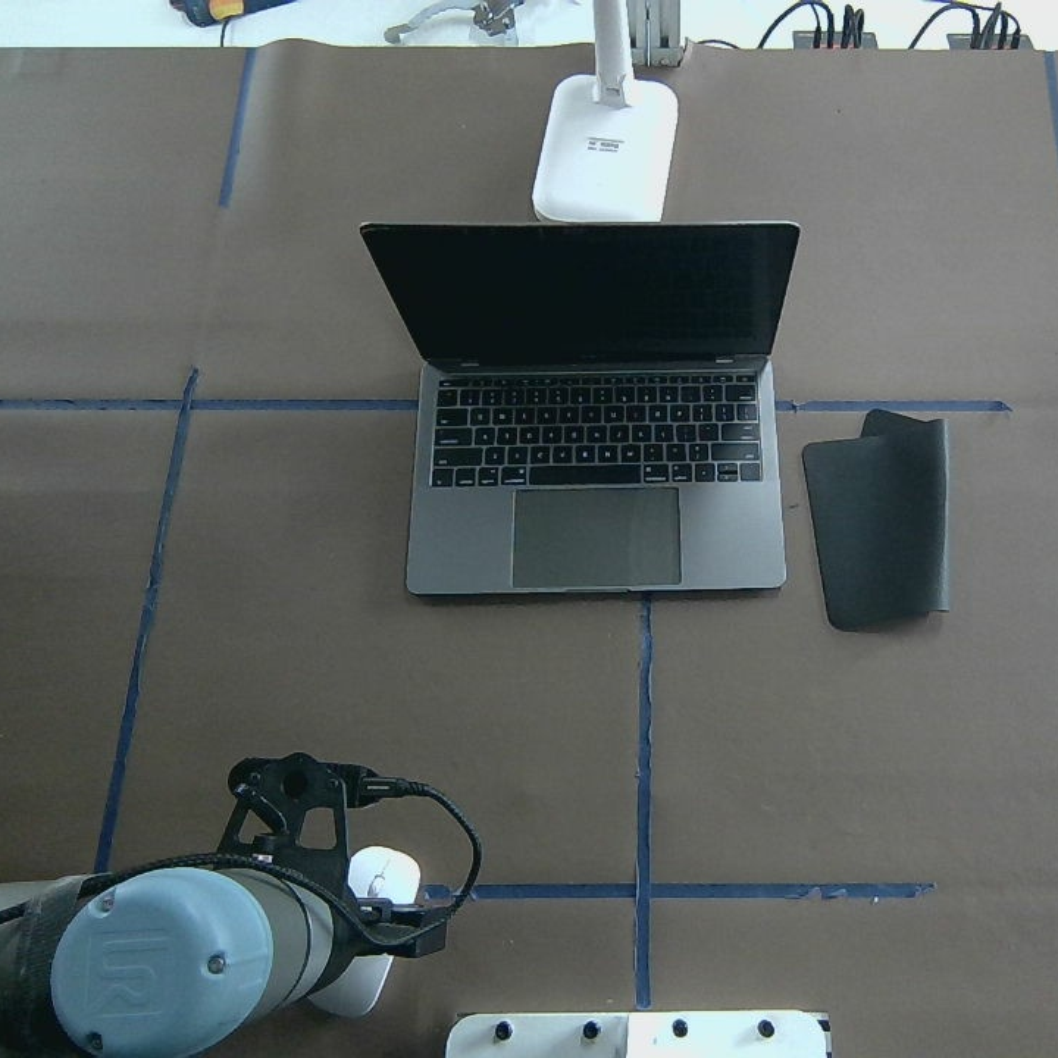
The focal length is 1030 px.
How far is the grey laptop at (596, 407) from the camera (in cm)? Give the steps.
Edge pixels: (416, 407), (775, 407)
True size ~ 31.1 cm
Apparent size = 775 - 416 = 359 px
Depth = focal length * true size / apparent size = 1030 * 31.1 / 359 = 89.2 cm
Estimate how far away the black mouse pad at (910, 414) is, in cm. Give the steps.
Edge pixels: (873, 410), (948, 419)
True size ~ 6.4 cm
Apparent size = sqrt((948 - 873)**2 + (419 - 410)**2) = 76 px
Depth = focal length * true size / apparent size = 1030 * 6.4 / 76 = 86.7 cm
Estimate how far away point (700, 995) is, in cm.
73.4
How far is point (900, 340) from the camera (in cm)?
92.7
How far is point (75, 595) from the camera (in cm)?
82.7
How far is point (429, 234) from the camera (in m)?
0.94
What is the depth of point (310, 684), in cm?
81.1
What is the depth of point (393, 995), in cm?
73.0
